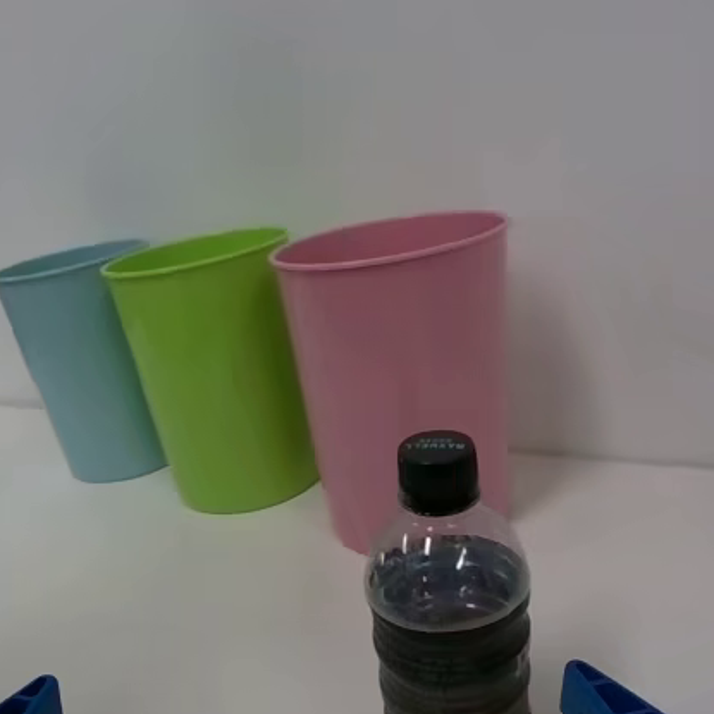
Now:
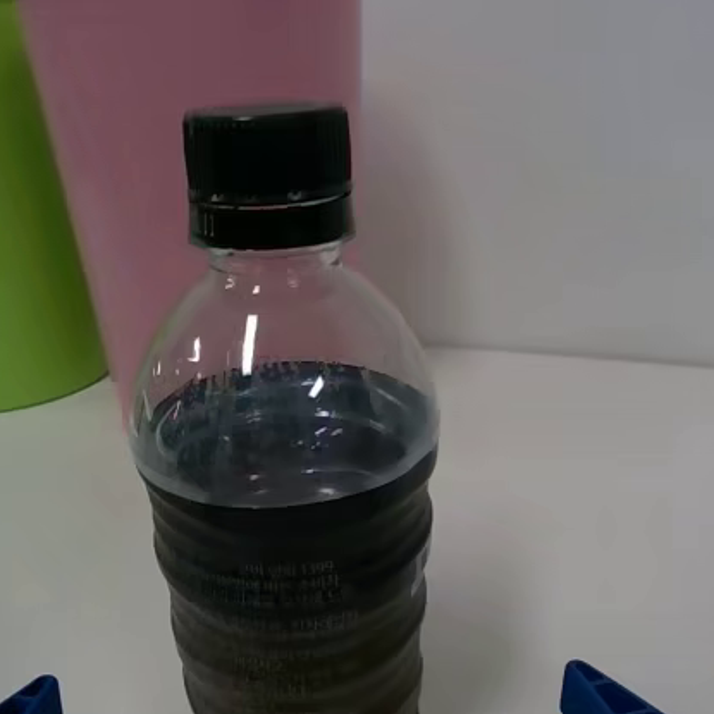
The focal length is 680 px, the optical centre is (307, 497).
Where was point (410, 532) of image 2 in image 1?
[514, 642]
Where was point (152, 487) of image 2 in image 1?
[376, 615]
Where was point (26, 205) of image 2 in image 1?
[263, 371]
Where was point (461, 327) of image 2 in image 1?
[596, 440]
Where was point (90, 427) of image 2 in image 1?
[303, 526]
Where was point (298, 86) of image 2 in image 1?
[456, 316]
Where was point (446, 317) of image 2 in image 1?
[582, 432]
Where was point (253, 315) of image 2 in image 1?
[429, 537]
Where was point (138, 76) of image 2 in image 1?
[351, 322]
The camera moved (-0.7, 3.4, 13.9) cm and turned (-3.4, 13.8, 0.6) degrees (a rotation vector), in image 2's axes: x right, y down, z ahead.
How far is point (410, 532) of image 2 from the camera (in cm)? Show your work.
Same point in image 1: (514, 642)
Lens distortion: small
Without the rotation = (514, 642) rotated by (3.4, -13.8, -0.6) degrees = (344, 594)
Parallax in x = 344 − 410 = -66 px
Pixels from centre = 344 − 307 = 37 px
Depth = (focal length × move right − pixels from centre × move ahead) / parallax = (680 × (-0.7) − 37 × 13.9) / (-66) = (-476 − 514.3) / (-66) = -990.3 / (-66) = 15.0 cm
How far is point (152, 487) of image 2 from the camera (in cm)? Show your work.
Same point in image 1: (376, 615)
Lens distortion: small
Without the rotation = (376, 615) rotated by (3.4, -13.8, -0.6) degrees = (212, 574)
Parallax in y = 574 − 487 = 87 px
Pixels from centre = 574 − 497 = 77 px
Depth = (focal length × move down − pixels from centre × move ahead) / parallax = (680 × 3.4 − 77 × 13.9) / 87 = (2312 − 1070.3) / 87 = 1241.7 / 87 = 14.3 cm
